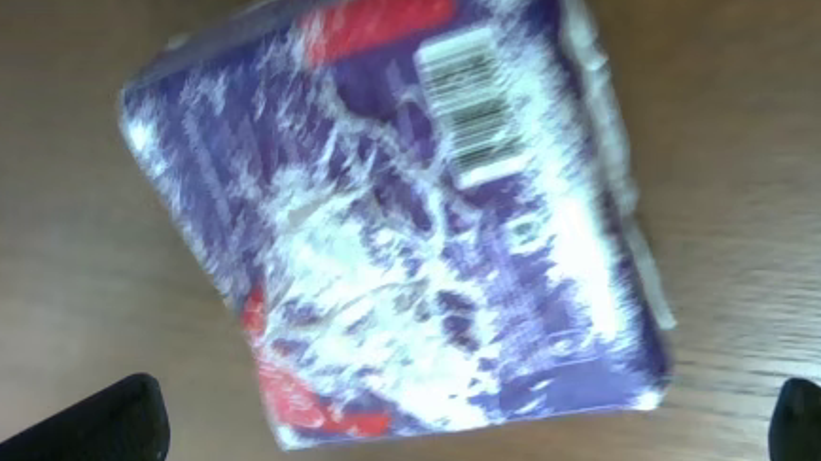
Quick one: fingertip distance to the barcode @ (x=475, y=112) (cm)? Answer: Approximately 6 centimetres.
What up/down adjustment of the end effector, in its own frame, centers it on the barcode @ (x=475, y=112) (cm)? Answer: Up 3 centimetres.
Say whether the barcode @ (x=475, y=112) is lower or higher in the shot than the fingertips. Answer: Higher.
